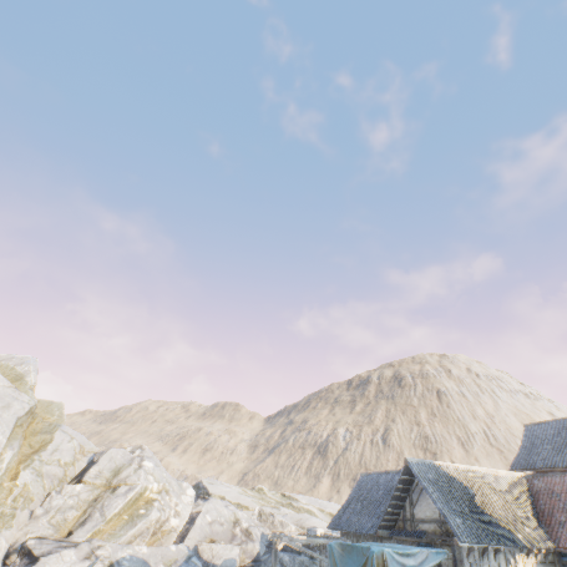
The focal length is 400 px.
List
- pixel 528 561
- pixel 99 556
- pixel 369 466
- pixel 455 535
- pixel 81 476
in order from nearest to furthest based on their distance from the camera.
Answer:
pixel 455 535
pixel 528 561
pixel 99 556
pixel 81 476
pixel 369 466

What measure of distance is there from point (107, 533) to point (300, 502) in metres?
21.9

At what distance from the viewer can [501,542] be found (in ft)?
48.6

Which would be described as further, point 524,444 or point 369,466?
point 369,466

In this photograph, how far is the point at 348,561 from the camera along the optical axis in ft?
49.1

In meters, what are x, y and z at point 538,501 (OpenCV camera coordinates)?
(12.07, 10.30, 18.27)

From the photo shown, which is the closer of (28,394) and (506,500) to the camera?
(506,500)

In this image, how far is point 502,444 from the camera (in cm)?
7684

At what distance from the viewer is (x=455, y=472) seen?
18.1 meters

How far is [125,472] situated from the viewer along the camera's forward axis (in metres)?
24.8

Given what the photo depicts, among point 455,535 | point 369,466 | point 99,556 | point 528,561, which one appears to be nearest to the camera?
point 455,535

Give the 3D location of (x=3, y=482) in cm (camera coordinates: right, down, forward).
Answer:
(-1463, 1050, 2140)

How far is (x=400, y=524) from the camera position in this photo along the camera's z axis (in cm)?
1796

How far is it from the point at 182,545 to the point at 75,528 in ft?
18.0

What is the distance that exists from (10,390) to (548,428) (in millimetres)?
33561

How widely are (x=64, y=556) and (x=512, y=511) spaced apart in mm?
20418

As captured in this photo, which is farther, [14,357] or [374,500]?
[14,357]

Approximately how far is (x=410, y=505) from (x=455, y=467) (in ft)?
9.19

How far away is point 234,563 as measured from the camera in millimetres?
22789

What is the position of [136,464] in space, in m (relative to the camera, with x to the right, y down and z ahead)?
(-9.38, 11.69, 25.97)

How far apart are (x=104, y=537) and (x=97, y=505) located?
2158 millimetres

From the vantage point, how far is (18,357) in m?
27.8

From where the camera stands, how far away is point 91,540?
781 inches
